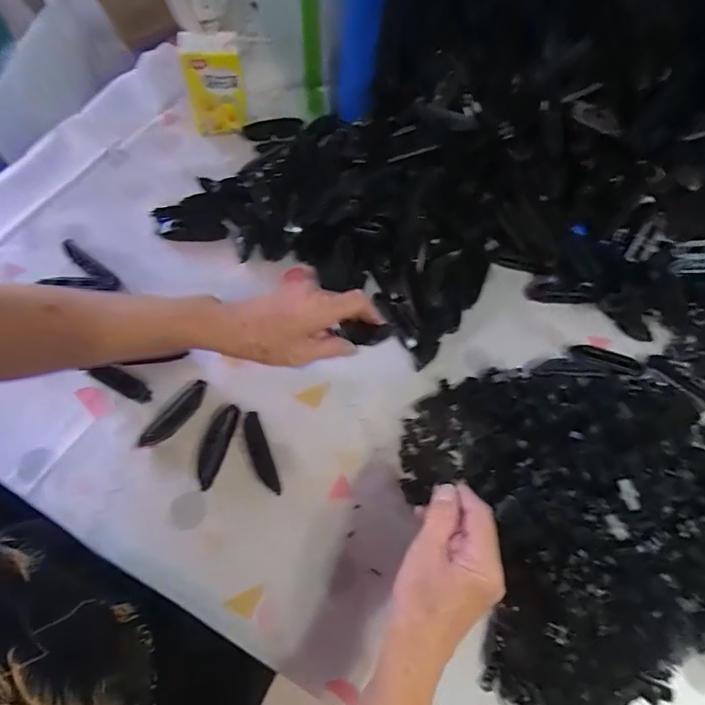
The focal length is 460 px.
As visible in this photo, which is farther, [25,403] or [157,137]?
[157,137]

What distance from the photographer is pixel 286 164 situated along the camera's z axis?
54.7cm

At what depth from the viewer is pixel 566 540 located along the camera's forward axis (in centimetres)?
39.0

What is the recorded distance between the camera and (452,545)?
322 millimetres

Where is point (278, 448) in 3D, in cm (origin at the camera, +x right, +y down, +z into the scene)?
(-7.2, 9.4, 44.4)

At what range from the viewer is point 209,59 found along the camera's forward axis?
51.8cm

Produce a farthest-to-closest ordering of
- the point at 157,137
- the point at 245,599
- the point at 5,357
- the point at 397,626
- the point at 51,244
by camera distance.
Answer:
the point at 157,137
the point at 51,244
the point at 245,599
the point at 5,357
the point at 397,626

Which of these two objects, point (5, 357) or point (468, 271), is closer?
point (5, 357)

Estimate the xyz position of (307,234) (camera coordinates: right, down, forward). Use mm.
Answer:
(-50, -132, 510)

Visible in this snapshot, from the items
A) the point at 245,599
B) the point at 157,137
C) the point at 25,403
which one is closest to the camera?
the point at 245,599

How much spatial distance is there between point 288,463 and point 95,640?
21.7cm

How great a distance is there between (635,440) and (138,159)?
631 millimetres

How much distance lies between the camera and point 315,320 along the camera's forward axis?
37.8 centimetres

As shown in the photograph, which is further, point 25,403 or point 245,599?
point 25,403

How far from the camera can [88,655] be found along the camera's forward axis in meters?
0.381

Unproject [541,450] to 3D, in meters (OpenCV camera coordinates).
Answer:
(0.178, 0.092, 0.429)

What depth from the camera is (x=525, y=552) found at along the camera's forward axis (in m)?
0.391

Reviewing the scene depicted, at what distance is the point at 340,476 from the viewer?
1.417 feet

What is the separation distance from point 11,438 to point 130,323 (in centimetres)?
18.4

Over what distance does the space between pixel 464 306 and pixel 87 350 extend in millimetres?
370

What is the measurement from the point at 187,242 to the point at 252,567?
35.3 centimetres

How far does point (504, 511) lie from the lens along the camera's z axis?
1.345ft

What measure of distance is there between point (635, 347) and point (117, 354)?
1.720 feet
